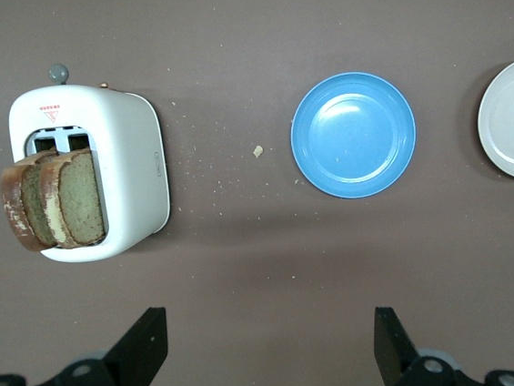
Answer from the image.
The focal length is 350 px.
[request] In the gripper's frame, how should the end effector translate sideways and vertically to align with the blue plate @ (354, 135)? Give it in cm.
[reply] right by 10.8, then up by 10.1
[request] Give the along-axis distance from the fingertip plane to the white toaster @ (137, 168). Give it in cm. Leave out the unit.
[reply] 31.9
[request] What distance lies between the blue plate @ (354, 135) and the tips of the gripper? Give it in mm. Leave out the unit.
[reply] 448
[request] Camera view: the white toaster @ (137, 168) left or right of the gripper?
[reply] left
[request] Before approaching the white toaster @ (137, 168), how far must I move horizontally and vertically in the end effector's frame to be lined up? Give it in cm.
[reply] left by 20.3, then up by 5.1
